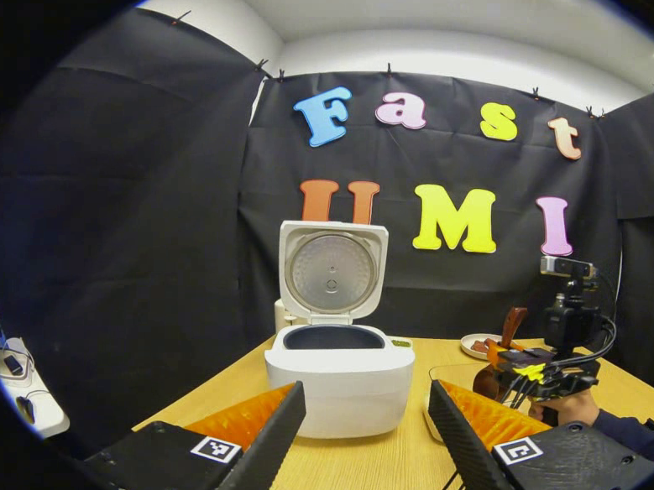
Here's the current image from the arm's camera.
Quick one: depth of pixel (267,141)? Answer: Approximately 107.5 cm
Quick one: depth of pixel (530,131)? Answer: Approximately 87.1 cm
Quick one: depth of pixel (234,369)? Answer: Approximately 57.0 cm
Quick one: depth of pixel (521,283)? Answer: Approximately 85.4 cm
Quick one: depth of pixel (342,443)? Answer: Approximately 31.5 cm
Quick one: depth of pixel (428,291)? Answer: Approximately 95.6 cm
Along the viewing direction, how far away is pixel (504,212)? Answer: Approximately 91.0 cm
